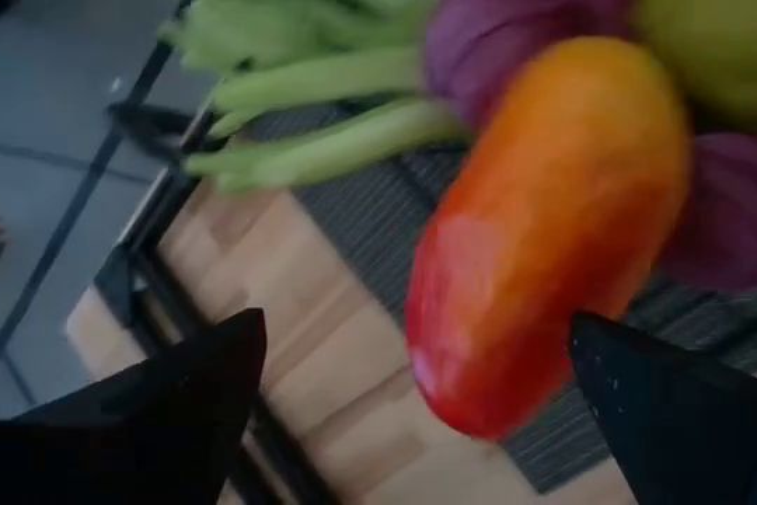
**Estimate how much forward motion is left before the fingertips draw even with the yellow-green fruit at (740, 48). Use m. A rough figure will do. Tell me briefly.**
0.04 meters ahead.

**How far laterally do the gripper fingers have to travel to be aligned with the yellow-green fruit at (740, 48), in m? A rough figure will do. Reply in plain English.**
Roughly 0.09 meters to the right for the yellow-green fruit at (740, 48).

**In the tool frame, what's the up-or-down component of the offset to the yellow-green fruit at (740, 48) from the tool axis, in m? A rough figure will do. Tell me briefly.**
0.07 meters up in the wrist view.

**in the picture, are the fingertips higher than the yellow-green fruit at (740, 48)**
No.

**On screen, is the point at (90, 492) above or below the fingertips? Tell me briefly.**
The point at (90, 492) appears below the fingertips in the photo.

